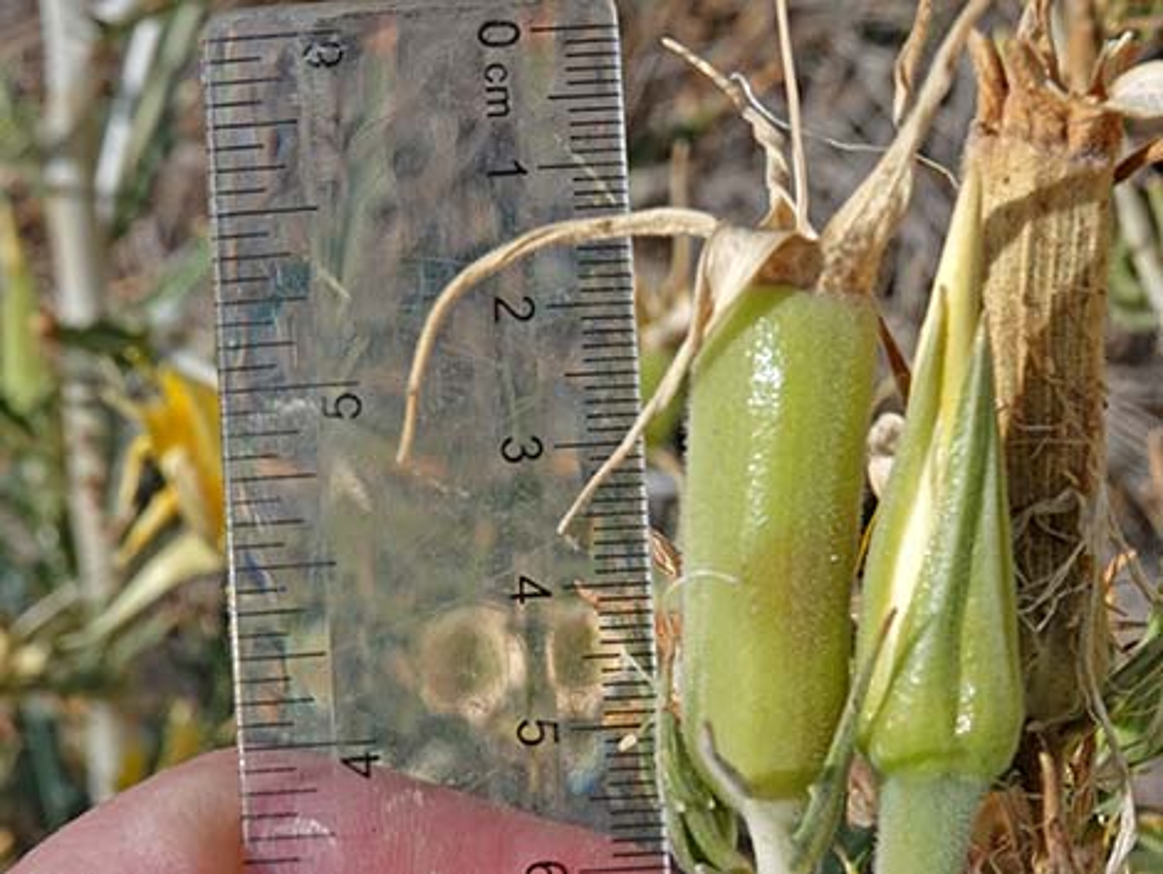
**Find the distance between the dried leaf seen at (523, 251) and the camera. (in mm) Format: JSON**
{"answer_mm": 233}

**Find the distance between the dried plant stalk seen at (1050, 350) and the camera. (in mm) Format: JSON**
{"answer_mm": 228}

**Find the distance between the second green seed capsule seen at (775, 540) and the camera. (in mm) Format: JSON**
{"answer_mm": 222}

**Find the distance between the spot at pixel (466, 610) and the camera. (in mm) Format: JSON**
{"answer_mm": 277}

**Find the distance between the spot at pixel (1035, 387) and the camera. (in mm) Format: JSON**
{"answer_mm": 228}

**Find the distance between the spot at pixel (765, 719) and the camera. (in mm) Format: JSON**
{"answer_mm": 221}

